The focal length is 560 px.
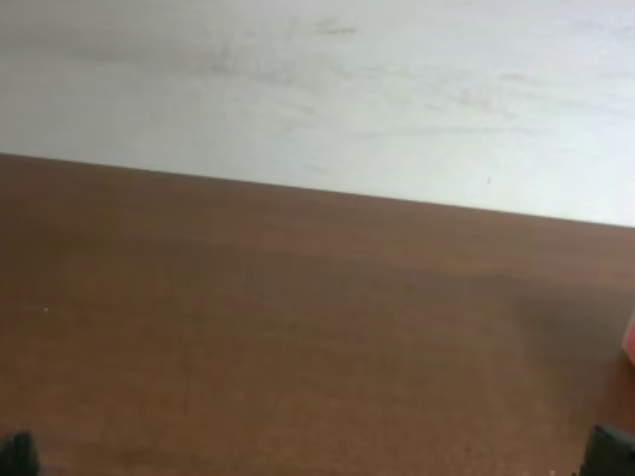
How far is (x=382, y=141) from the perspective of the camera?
61.7 centimetres

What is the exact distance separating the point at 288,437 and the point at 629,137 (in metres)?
0.497

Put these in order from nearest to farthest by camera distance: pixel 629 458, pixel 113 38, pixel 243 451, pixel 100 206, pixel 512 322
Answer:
pixel 629 458
pixel 243 451
pixel 512 322
pixel 100 206
pixel 113 38

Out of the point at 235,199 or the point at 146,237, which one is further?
the point at 235,199

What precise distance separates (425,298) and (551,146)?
0.863 ft

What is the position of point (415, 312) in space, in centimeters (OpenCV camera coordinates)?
(7.7, 5.9, 43.9)

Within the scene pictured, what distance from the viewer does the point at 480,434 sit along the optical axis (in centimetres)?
32.3

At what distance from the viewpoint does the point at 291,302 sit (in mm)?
436

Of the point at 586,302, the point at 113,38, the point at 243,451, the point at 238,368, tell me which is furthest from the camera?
the point at 113,38

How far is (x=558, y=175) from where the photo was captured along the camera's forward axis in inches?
24.27

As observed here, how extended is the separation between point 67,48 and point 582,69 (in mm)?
537

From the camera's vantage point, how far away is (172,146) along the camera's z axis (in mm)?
640

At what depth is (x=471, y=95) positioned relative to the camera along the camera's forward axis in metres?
0.586

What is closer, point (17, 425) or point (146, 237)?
point (17, 425)

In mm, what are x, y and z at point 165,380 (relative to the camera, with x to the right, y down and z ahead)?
(-95, 90, 344)

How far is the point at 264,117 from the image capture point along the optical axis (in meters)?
0.616

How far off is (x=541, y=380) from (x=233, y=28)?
17.39 inches

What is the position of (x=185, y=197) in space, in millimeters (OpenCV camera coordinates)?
(-140, -42, 590)

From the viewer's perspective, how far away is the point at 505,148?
0.608 metres

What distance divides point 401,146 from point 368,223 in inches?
4.08

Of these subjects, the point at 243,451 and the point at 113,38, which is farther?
the point at 113,38

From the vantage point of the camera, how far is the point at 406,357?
38.7 centimetres

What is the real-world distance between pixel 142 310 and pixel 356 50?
34.1cm
